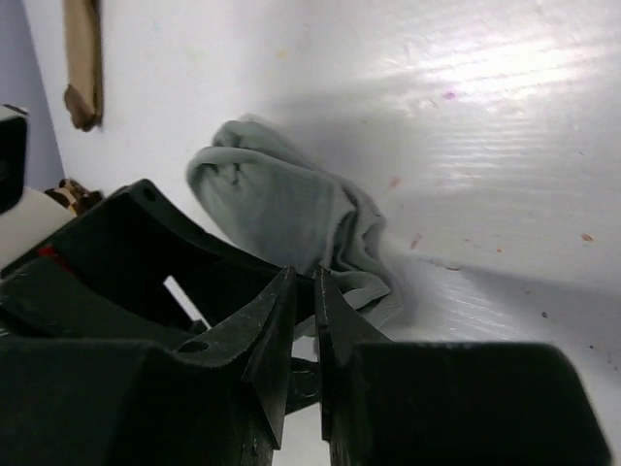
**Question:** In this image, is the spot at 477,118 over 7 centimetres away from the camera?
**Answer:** Yes

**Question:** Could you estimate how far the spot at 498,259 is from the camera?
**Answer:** About 14.1 centimetres

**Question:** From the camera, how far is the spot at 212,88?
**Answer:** About 24.6 centimetres

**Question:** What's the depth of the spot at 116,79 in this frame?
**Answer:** About 35.3 centimetres

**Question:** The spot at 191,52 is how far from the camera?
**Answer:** About 25.4 centimetres

